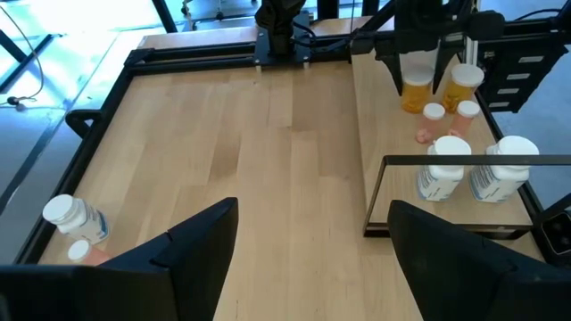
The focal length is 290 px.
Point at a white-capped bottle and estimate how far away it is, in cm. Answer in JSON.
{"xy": [80, 222], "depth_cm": 39.9}
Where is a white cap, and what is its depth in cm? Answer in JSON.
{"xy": [467, 72], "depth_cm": 42.6}
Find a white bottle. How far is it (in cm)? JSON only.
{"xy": [439, 178], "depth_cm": 34.1}
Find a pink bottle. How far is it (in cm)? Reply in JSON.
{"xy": [433, 111], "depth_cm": 39.2}
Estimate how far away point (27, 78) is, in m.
2.303
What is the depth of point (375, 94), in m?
0.510
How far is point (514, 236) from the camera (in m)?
0.381
